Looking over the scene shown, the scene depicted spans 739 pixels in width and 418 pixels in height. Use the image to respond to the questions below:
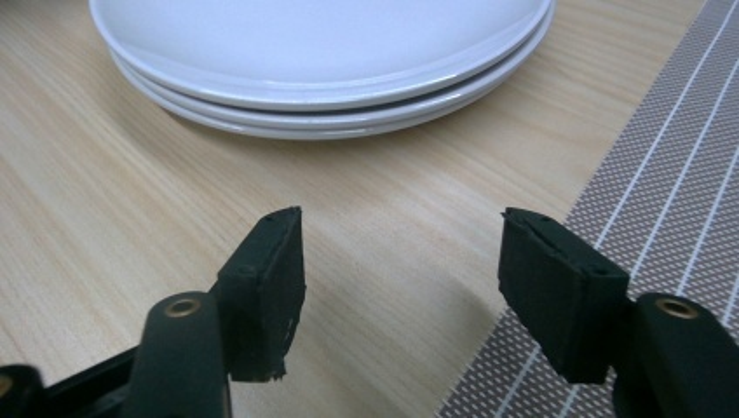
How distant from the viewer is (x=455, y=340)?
0.109 metres

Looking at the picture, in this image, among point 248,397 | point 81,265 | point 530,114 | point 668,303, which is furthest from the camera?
point 530,114

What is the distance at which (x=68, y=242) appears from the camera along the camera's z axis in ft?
0.419

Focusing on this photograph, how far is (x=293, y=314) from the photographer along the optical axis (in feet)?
0.268

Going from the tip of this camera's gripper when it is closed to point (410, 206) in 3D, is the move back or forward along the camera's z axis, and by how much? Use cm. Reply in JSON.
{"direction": "forward", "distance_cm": 2.2}

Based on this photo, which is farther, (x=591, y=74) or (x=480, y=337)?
(x=591, y=74)

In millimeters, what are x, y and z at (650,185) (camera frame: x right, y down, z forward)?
(103, -8, 137)

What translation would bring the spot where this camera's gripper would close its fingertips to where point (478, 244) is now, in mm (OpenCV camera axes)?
(28, 5, 13)

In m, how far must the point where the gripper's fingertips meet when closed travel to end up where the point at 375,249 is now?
0.016

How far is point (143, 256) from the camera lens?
12.5cm

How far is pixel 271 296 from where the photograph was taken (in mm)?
69

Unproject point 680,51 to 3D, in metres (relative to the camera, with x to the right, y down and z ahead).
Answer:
(0.148, -0.075, 0.179)

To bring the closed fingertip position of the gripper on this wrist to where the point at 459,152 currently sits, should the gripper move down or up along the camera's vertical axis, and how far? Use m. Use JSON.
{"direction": "up", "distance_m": 0.028}

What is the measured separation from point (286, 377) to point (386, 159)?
83mm

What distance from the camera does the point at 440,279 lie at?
0.119 m

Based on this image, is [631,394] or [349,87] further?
[349,87]

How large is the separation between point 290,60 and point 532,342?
0.493 feet

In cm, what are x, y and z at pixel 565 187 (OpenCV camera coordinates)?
(7.2, -0.8, 13.8)

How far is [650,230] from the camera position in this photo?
0.418 feet

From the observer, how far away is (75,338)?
0.362ft

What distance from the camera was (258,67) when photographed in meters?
0.170

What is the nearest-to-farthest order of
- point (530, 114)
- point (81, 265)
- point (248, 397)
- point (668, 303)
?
point (668, 303) → point (248, 397) → point (81, 265) → point (530, 114)

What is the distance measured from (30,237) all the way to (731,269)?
0.231 metres

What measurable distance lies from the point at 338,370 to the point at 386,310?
2.2 cm

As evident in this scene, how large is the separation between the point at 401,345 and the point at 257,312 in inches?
2.23

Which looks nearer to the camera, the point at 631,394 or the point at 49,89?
the point at 631,394
